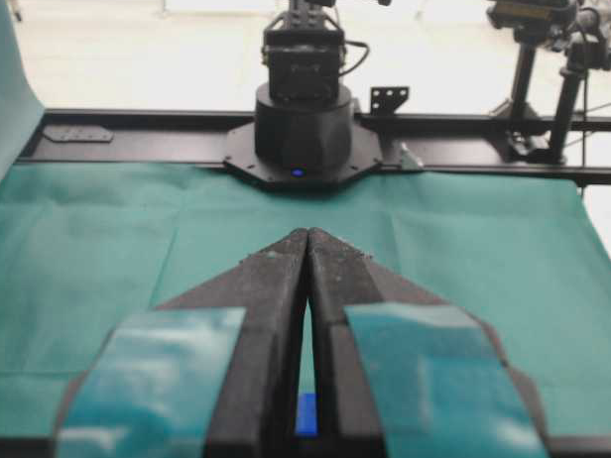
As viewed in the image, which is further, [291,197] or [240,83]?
[240,83]

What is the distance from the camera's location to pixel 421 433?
0.083 meters

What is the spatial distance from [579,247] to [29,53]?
123.03 inches

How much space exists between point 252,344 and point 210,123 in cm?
85.6

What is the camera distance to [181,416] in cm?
7.7

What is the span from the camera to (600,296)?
61.0 centimetres

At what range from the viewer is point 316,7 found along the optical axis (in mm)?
745

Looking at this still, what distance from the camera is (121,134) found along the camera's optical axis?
0.895 meters

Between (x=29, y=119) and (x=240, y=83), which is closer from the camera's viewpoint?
(x=29, y=119)

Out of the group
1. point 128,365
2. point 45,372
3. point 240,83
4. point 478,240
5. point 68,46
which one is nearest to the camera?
point 128,365

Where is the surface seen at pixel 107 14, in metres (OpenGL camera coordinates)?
(-1.181, 1.283, -3.728)

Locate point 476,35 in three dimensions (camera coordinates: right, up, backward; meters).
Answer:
(0.938, 1.063, -3.456)

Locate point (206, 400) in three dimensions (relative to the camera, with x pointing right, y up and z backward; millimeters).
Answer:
(-13, -23, -84)

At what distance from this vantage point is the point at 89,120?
3.018ft

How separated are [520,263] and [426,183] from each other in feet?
0.540

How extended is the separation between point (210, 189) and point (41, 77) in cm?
246.9

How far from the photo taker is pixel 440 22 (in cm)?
364.9

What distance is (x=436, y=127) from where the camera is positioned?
0.919 meters

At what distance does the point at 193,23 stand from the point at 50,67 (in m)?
0.951

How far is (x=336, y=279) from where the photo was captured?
0.122 meters

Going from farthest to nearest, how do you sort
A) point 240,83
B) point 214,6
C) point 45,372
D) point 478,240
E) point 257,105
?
1. point 214,6
2. point 240,83
3. point 257,105
4. point 478,240
5. point 45,372

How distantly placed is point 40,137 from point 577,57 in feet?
2.367

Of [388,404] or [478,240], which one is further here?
[478,240]
